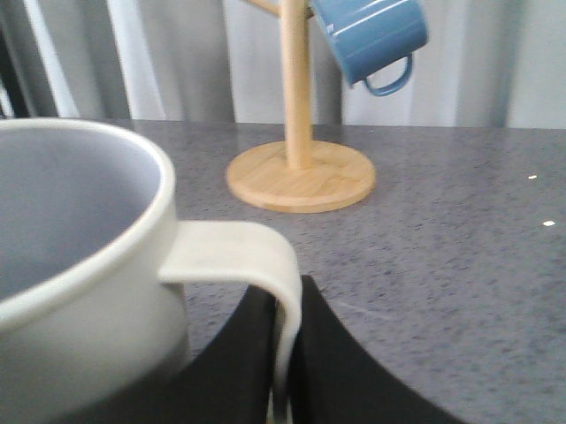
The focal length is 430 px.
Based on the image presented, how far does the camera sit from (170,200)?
0.273ft

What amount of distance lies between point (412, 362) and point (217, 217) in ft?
0.603

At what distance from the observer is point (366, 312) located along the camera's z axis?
0.243m

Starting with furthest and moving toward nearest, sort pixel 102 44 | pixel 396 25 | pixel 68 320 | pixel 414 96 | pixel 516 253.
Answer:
pixel 102 44 → pixel 414 96 → pixel 396 25 → pixel 516 253 → pixel 68 320

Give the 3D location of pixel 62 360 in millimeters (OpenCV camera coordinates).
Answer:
(-34, 25, 68)

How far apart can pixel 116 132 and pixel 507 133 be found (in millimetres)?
473

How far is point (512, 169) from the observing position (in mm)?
398

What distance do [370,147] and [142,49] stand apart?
11.29 inches

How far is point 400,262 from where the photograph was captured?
282 millimetres

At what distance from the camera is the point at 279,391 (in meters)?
0.094

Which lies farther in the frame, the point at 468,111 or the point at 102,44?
the point at 102,44

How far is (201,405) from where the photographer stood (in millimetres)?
62

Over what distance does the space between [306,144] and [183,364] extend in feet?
0.982

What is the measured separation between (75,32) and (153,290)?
0.556 meters

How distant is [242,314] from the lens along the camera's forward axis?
93 millimetres

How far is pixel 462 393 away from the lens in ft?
0.645

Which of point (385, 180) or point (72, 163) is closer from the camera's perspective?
point (72, 163)

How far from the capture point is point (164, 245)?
0.082 metres

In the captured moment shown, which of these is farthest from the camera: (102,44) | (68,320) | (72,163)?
(102,44)

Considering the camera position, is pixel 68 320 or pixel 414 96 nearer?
pixel 68 320

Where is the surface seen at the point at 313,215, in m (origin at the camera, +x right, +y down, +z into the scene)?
(0.026, 0.011, 0.342)

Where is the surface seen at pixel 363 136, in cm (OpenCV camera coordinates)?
(9.3, -7.3, 48.8)

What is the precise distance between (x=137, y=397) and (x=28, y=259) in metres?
0.057
